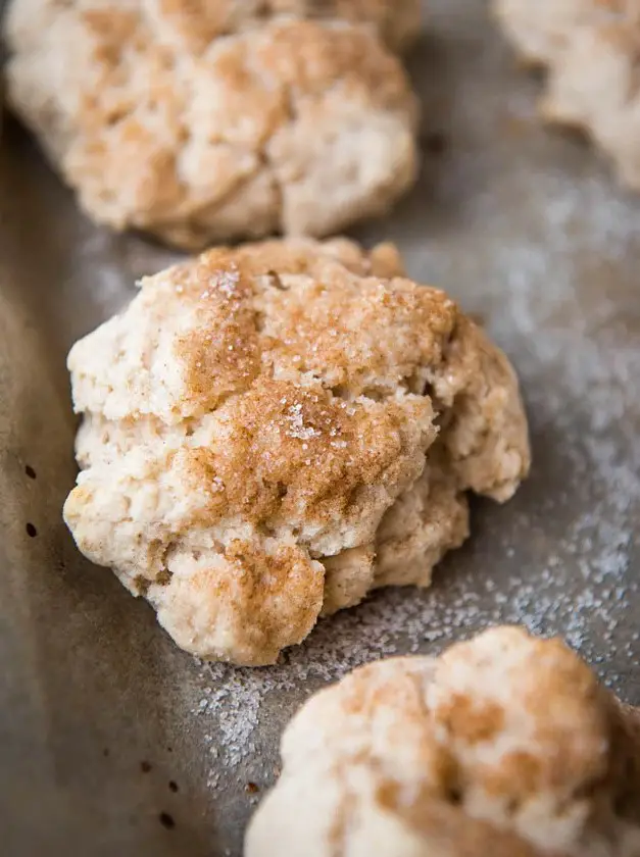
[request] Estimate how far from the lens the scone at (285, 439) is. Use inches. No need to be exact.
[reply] 8 in
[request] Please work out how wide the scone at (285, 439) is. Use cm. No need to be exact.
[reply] 7 cm
